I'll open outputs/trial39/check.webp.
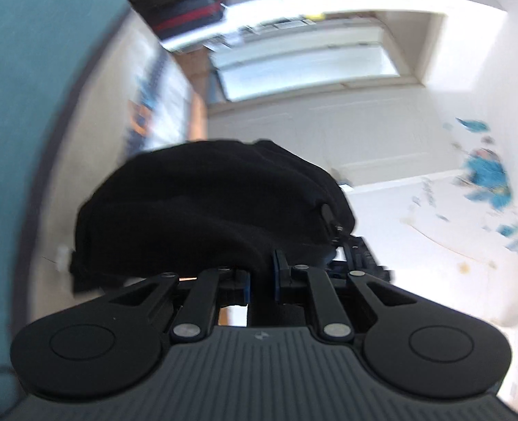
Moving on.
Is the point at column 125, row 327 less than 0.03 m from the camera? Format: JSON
{"result": false}
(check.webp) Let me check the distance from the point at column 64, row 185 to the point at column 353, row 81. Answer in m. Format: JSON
{"result_m": 2.13}
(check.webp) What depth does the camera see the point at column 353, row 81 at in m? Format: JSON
{"result_m": 1.82}
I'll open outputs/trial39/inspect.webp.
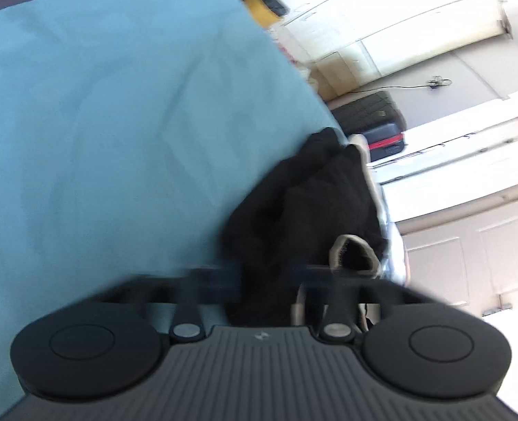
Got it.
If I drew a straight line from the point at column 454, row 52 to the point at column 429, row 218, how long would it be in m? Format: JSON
{"result_m": 1.33}
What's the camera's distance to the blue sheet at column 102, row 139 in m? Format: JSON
{"result_m": 0.12}
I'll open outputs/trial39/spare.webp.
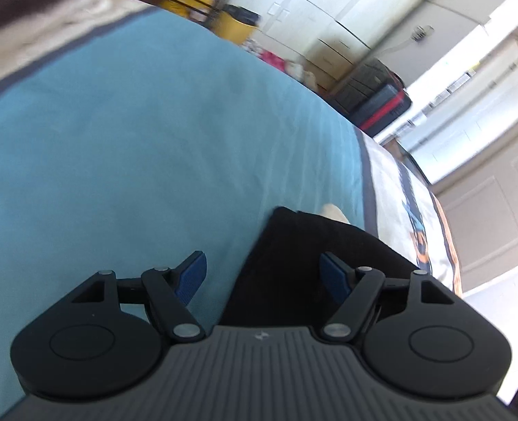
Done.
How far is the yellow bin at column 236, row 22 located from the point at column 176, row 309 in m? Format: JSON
{"result_m": 1.38}
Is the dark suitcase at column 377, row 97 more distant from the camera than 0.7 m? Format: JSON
{"result": true}
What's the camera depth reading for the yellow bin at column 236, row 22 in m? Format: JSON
{"result_m": 1.04}
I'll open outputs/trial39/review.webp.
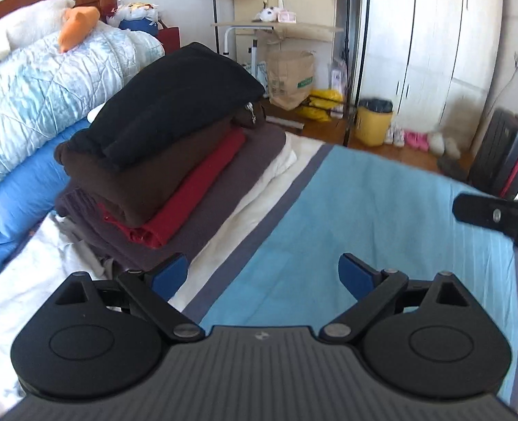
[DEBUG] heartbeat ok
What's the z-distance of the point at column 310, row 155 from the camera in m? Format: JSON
{"result_m": 0.55}
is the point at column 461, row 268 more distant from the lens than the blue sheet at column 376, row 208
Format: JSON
{"result": false}
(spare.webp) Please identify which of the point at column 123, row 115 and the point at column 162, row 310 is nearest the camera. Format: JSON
{"result": "point at column 162, row 310"}
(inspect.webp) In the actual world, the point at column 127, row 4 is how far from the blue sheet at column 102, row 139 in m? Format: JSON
{"result_m": 0.13}
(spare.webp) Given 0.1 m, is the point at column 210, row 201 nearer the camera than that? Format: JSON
{"result": false}
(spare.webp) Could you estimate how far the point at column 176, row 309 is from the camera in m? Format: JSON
{"result_m": 0.07}
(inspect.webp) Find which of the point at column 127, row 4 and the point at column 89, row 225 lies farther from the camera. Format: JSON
{"result": "point at column 127, row 4"}
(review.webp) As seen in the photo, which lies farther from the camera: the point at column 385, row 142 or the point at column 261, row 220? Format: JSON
{"result": "point at column 385, row 142"}
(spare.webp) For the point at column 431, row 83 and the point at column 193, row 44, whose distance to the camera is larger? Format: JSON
{"result": "point at column 431, row 83"}
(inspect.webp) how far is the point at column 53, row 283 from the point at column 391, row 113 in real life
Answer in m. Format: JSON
{"result_m": 1.28}
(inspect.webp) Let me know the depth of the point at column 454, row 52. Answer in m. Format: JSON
{"result_m": 1.17}
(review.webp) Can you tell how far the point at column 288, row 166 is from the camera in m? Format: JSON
{"result_m": 0.51}
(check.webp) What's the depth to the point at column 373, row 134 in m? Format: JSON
{"result_m": 1.66}
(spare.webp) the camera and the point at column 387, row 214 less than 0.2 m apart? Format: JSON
{"result": false}
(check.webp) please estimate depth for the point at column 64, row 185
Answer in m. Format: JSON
{"result_m": 0.26}
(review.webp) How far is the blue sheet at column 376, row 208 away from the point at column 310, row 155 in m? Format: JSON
{"result_m": 0.19}
